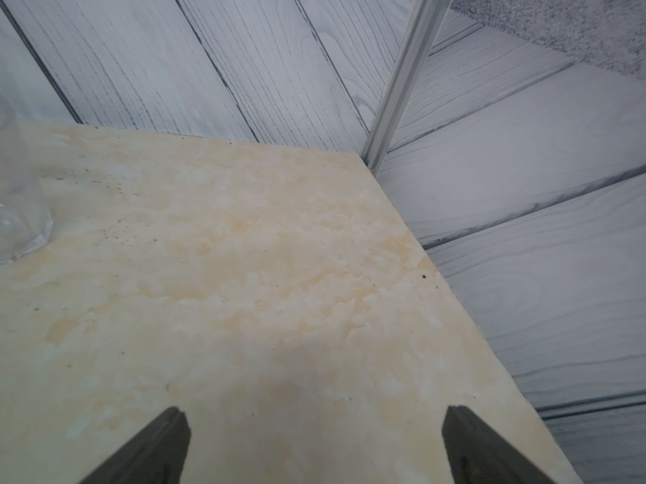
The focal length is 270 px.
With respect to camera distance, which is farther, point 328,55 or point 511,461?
point 328,55

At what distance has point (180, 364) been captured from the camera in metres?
0.177

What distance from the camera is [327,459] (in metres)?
0.163

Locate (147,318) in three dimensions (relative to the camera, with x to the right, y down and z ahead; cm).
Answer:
(-12.7, 5.2, 19.2)

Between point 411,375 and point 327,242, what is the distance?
14.4 cm

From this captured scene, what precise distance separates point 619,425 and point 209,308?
34.9 centimetres

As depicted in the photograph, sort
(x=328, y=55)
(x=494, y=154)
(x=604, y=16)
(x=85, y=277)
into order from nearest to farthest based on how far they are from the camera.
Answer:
(x=85, y=277), (x=604, y=16), (x=494, y=154), (x=328, y=55)

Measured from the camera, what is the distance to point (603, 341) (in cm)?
23.9

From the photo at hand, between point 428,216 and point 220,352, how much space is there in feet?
1.087

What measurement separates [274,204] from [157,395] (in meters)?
0.207

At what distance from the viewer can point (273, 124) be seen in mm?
432

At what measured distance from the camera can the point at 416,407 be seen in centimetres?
20.0

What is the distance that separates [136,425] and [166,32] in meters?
0.390

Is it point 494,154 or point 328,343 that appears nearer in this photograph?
point 328,343

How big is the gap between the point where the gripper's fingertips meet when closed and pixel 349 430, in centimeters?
10.7

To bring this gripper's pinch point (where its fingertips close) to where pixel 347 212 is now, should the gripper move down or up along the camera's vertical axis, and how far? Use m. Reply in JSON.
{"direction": "up", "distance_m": 0.087}

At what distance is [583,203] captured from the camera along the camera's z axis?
25.7cm

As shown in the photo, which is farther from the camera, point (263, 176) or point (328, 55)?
point (328, 55)

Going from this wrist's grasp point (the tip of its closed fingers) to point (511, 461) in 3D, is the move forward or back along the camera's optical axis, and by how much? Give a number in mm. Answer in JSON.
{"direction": "back", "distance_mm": 29}

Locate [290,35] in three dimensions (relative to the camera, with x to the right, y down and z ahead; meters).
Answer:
(-0.044, -0.260, 0.376)

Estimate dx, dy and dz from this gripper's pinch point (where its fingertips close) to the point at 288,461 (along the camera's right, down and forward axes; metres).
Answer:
(-0.020, 0.068, 0.064)

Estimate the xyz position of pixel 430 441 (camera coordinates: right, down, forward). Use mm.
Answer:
(75, 130, 186)

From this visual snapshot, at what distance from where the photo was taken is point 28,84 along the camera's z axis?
31.4 centimetres

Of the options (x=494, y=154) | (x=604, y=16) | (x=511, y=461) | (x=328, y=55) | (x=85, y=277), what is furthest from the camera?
(x=328, y=55)

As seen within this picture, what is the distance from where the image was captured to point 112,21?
1.025 ft

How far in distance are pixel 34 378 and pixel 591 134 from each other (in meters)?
0.457

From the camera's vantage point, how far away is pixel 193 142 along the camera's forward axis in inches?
13.98
